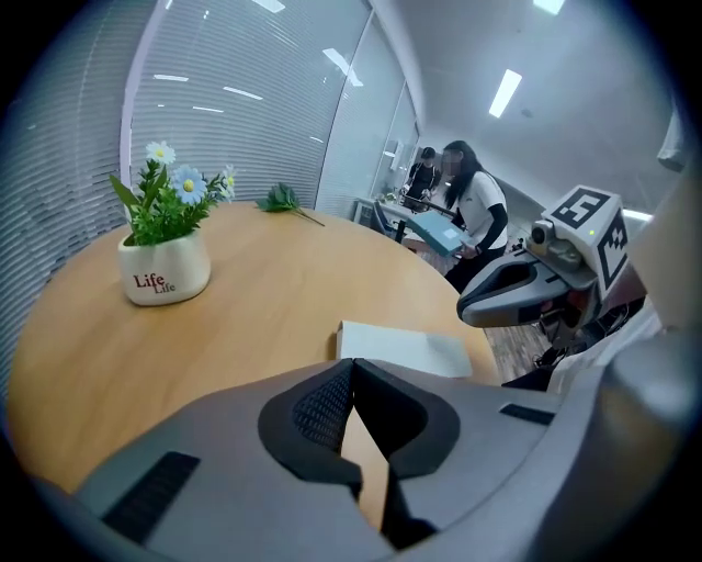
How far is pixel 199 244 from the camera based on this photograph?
168 millimetres

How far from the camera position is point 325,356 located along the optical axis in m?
0.169

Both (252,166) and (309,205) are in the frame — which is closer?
(252,166)

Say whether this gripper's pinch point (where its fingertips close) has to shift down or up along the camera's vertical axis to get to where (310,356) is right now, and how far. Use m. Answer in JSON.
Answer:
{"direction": "down", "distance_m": 0.027}

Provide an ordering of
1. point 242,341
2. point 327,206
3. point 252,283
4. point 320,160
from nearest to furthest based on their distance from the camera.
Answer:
point 242,341, point 252,283, point 320,160, point 327,206

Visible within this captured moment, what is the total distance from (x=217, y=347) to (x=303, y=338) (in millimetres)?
93

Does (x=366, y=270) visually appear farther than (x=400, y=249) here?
No

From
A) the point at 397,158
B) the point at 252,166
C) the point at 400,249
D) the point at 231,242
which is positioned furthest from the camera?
the point at 397,158

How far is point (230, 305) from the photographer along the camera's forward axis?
185mm

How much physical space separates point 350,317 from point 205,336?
0.589 ft

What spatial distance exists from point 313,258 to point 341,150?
4.373 ft

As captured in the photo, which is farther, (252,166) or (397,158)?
(397,158)

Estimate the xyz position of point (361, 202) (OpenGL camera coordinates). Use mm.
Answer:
(133, 905, -1799)

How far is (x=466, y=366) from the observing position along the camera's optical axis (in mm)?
188

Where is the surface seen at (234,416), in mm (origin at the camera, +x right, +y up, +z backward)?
(-41, -48, -41)

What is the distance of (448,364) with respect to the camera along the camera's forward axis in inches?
7.12

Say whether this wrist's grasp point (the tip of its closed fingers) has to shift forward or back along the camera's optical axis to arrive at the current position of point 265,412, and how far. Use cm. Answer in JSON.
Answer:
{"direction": "back", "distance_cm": 6.4}

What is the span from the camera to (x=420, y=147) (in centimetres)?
310.5

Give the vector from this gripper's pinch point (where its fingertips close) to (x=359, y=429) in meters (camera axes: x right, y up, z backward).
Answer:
(0.000, -0.073, -0.003)

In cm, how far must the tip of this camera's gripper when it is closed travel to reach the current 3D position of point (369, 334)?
8.1

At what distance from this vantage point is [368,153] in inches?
61.05

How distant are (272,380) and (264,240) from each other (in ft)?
1.168

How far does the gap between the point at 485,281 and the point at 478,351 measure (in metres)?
0.165

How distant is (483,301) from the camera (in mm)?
134

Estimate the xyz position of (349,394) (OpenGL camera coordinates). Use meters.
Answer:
(0.000, -0.070, -0.091)

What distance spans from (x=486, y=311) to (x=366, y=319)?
150 millimetres

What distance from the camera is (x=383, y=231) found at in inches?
41.66
